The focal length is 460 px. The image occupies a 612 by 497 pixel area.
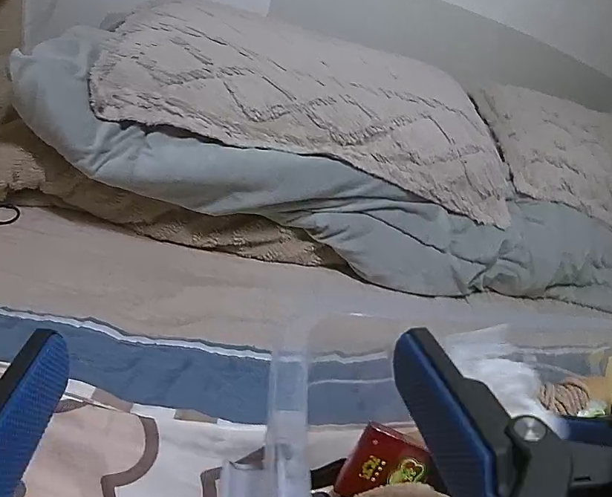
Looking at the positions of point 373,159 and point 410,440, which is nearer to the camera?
point 410,440

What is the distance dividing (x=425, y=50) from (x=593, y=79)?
0.589 meters

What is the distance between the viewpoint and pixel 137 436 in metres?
0.344

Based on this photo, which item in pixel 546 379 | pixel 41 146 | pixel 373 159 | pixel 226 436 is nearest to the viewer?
pixel 546 379

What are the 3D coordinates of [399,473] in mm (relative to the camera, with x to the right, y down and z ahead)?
(70, 156, 288)

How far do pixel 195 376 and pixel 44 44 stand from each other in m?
0.493

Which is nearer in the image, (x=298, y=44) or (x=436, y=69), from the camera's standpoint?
(x=298, y=44)

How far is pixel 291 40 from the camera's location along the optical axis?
0.734 meters

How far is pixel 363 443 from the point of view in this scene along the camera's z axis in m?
0.294

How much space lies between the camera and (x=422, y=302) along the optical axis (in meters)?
0.672

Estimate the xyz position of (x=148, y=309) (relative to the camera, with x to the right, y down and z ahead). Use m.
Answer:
(-0.180, 0.073, 0.504)

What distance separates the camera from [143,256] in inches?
22.96

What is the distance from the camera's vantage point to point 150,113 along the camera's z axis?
1.843 ft

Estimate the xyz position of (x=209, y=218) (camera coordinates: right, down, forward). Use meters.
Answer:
(-0.134, -0.042, 0.626)

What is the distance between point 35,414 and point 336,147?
58.2 centimetres

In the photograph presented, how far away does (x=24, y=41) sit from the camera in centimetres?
82.0

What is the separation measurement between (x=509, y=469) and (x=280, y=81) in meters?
0.646

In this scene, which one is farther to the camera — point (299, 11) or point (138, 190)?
point (299, 11)

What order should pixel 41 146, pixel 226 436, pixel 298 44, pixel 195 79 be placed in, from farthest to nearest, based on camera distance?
pixel 298 44 > pixel 195 79 > pixel 41 146 > pixel 226 436

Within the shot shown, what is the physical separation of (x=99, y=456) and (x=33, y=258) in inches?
11.65

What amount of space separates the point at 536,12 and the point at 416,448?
3.762 feet

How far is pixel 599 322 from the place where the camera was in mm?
336

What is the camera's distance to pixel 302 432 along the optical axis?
0.646 feet
